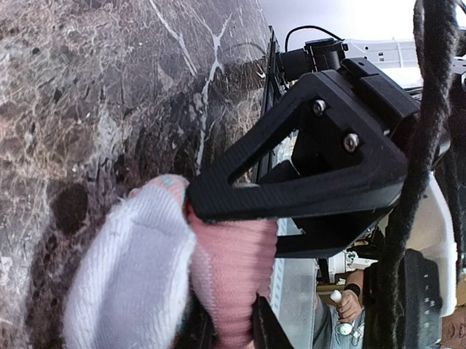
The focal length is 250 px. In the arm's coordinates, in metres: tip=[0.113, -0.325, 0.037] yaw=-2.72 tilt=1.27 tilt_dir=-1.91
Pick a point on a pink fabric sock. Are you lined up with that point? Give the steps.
Pink fabric sock: at (231, 262)
Going straight down, the gripper lands at: (170, 299)
Offset right in the picture ≈ -0.016 m (measured in the arm's xy plane; from this camera angle, the point appears right of the landing spot)
Offset up in the picture ≈ 0.018 m
Picture right, in the arm's axes = (cos(yaw), sin(yaw)) = (cos(-2.72), sin(-2.72)) = (-0.912, -0.409)
Picture up, in the arm's axes = (-sin(yaw), cos(yaw)) = (0.409, -0.912)
Move = offset right * picture right + offset up * picture up = -0.016 * (-0.912, -0.409) + 0.018 * (0.409, -0.912) = (0.022, -0.010) m
New position = tip + move = (0.113, -0.325) + (0.022, -0.010) = (0.135, -0.335) m
Distance to move = sqrt(0.022^2 + (-0.010)^2) = 0.024 m
Lined up (within 0.02 m)? 0.024 >= 0.02, so no
